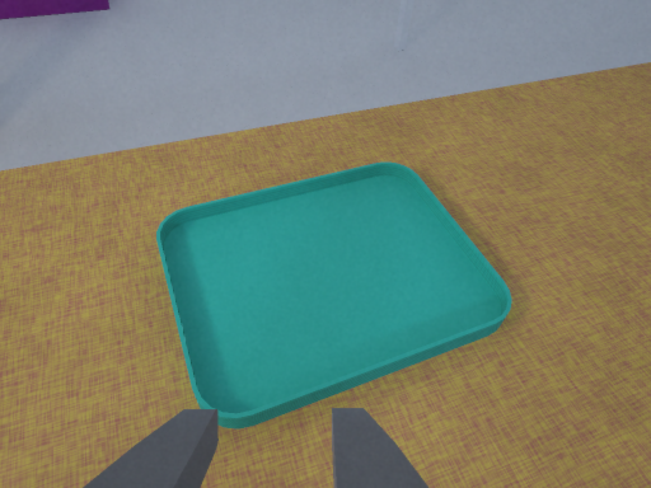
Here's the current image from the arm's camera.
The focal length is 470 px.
distance from the tray at [321, 289] to the surface at [520, 333]: 0.166 meters
3D dist the surface at [416, 148] to the surface at [176, 367]: 0.350 meters
camera range to the tray at [321, 289]: 0.392 meters
the surface at [134, 75] / the surface at [458, 267] distance: 1.921 meters
